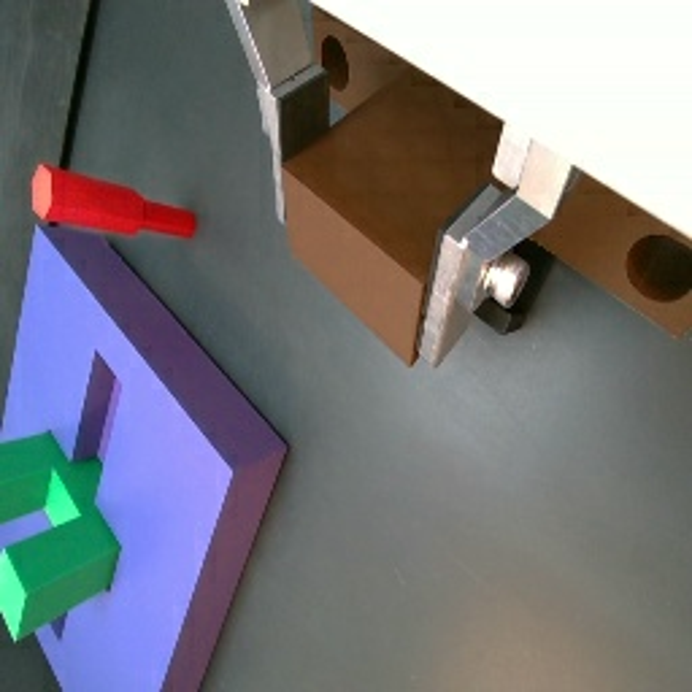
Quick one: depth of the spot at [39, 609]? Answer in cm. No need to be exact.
25 cm.
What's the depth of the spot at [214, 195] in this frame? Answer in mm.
299 mm.
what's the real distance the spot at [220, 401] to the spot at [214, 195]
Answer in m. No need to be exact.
0.11 m.
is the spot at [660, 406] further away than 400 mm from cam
No.
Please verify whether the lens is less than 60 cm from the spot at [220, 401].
Yes.
